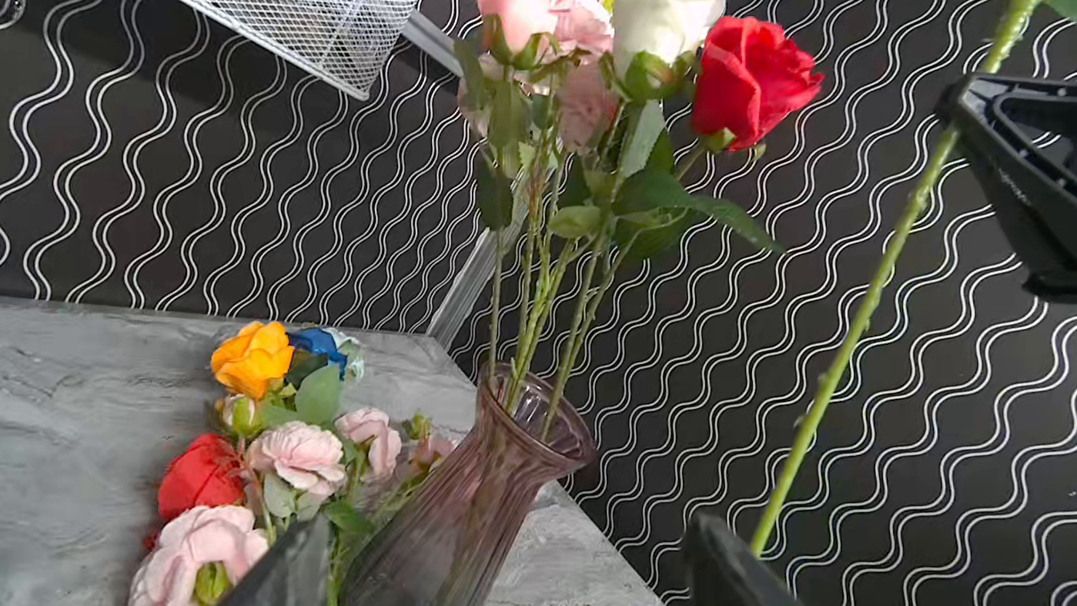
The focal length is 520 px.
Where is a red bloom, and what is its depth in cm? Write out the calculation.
Location: (760, 79)
Endpoints: (704, 48), (780, 119)
Span in the image = √((780 - 704)² + (119 - 48)²) = 104 px
Actual span ≈ 4.9 cm
Distance from the camera = focal length · actual span / span in the image = 520 · 4.9 / 104 = 24.5 cm
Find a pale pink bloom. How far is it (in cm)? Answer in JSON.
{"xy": [211, 535], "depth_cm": 32.7}
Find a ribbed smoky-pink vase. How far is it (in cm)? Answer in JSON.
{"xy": [422, 574], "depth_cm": 35.7}
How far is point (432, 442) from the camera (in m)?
0.56
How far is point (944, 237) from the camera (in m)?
0.57
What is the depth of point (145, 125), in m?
0.50
